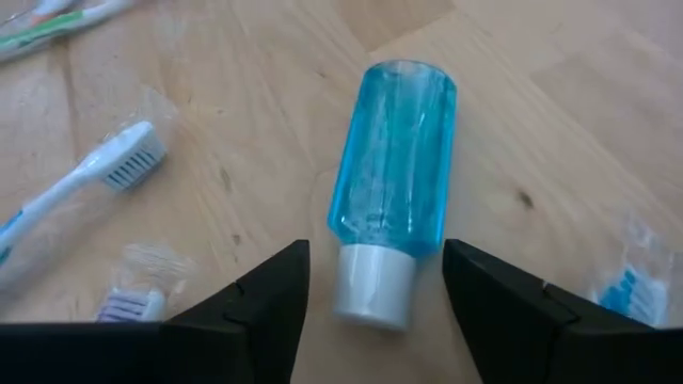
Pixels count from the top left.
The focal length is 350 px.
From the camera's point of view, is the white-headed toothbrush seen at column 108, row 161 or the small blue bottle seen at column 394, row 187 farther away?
The white-headed toothbrush.
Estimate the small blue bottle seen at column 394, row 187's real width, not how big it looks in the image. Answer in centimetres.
3.7cm.
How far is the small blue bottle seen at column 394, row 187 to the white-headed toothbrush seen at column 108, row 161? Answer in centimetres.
11.2cm.
